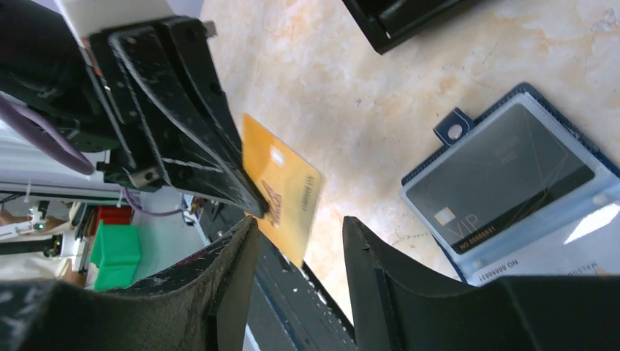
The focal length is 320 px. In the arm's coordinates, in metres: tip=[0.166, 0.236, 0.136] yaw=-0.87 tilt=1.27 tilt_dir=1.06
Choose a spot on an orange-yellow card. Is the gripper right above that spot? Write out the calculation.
Orange-yellow card: pixel (287, 179)
Spot straight below the gripper: (308, 221)
Offset right in the image ≈ -0.003 m
Offset up in the image ≈ 0.020 m
Image right, in the arm's axes = (cos(yaw), sin(yaw)) = (cos(-0.87), sin(-0.87)) = (0.645, -0.764)
Image up, in the arm's axes = (-sin(yaw), cos(yaw)) = (0.764, 0.645)
Move = offset right · image right + offset up · image up = -0.003 · (0.645, -0.764) + 0.020 · (0.764, 0.645) = (0.013, 0.015) m
Target = tip + move = (0.166, 0.236) + (0.013, 0.015) = (0.179, 0.251) m
Distance to move = √(0.013² + 0.015²) = 0.01985 m
Lined up (within 0.02 m)? 0.01985 < 0.02, so yes
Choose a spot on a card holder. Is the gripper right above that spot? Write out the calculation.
Card holder: pixel (515, 180)
Spot straight below the gripper: (308, 221)
Offset right in the image ≈ 0.064 m
Offset up in the image ≈ 0.026 m
Image right, in the arm's axes = (cos(yaw), sin(yaw)) = (cos(-0.87), sin(-0.87)) = (0.645, -0.764)
Image up, in the arm's axes = (-sin(yaw), cos(yaw)) = (0.764, 0.645)
Move = offset right · image right + offset up · image up = 0.064 · (0.645, -0.764) + 0.026 · (0.764, 0.645) = (0.061, -0.032) m
Target = tip + move = (0.166, 0.236) + (0.061, -0.032) = (0.227, 0.204) m
Distance to move = √(0.061² + (-0.032)²) = 0.069 m
Lined up (within 0.02 m)? 0.069 ≥ 0.02, so no
